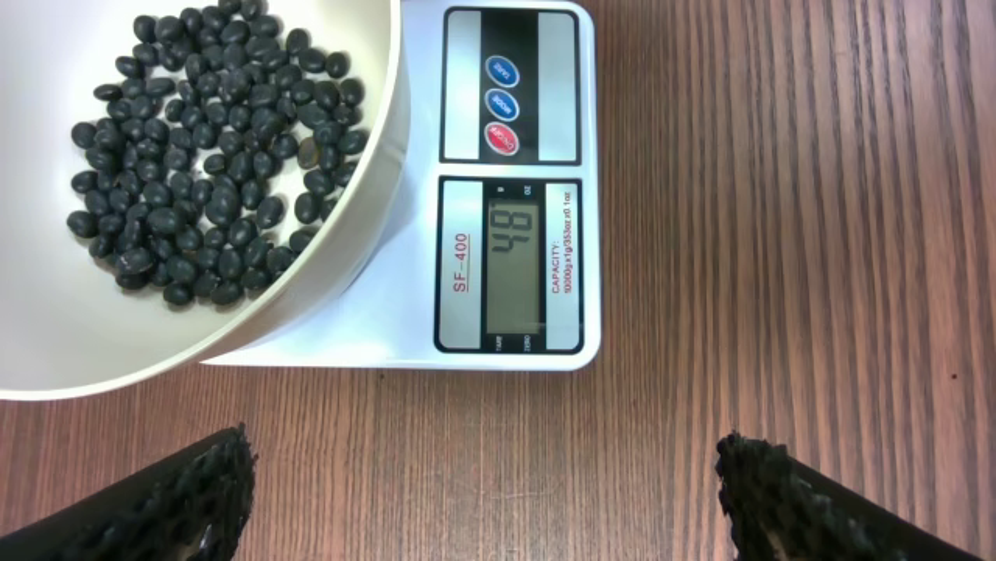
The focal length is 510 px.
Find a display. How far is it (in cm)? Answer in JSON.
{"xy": [514, 215], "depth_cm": 19.6}
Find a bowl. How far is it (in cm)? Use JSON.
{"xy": [91, 337], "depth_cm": 15.9}
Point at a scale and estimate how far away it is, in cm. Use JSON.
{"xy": [472, 296], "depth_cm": 19.1}
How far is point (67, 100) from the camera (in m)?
0.188
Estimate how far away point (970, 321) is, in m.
0.195
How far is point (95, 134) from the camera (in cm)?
18.5
